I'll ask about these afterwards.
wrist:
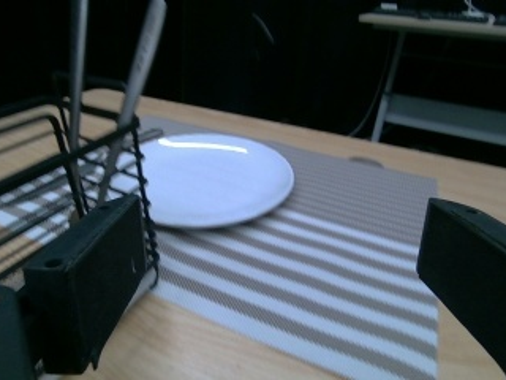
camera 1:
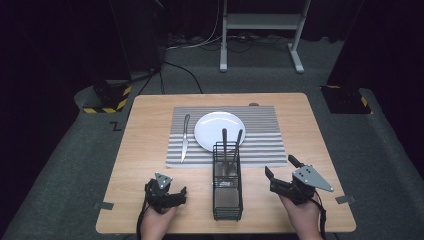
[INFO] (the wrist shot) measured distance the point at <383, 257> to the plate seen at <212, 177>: 19.8cm
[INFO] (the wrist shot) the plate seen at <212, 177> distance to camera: 39.2cm
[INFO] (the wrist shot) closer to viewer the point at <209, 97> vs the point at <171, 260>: The point at <171, 260>
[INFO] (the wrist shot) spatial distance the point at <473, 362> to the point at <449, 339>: 1.8cm
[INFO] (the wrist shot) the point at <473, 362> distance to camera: 21.7cm
